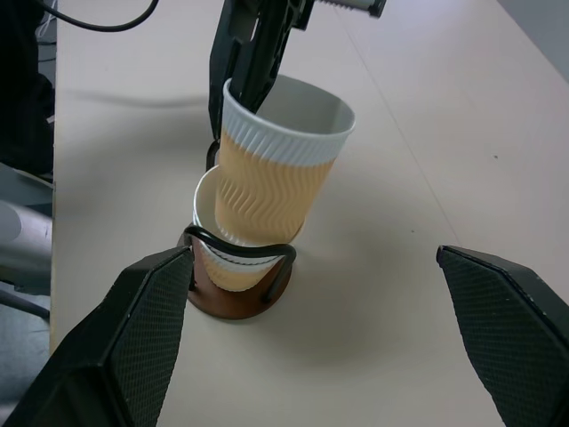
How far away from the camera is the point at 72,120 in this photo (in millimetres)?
357

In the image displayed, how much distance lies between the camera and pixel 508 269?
77 millimetres

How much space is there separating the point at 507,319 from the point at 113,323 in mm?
78

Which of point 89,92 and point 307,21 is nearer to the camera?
point 307,21

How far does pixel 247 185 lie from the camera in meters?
0.175

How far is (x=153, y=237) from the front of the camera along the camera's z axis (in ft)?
1.024

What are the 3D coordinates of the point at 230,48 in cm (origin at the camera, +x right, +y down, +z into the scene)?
(-2.4, -8.0, 16.8)

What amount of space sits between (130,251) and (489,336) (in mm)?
285

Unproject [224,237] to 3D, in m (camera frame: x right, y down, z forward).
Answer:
(-0.035, 0.015, 0.222)

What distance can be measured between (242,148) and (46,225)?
17.00 inches

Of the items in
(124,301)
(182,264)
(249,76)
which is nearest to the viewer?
(124,301)

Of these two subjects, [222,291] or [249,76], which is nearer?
[249,76]

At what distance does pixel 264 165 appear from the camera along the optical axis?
16.2cm

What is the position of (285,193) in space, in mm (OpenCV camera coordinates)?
(3, -10, 175)

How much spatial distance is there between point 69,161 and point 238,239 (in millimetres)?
227

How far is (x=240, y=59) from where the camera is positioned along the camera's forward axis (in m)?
0.171

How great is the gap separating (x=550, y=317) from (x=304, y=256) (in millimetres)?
266

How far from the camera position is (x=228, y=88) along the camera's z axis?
173 mm

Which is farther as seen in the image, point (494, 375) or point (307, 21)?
point (307, 21)

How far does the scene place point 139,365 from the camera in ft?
0.215

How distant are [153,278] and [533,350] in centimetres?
7.6

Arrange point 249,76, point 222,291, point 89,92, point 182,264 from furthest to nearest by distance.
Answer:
point 89,92 → point 222,291 → point 249,76 → point 182,264

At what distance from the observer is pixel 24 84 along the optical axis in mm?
814
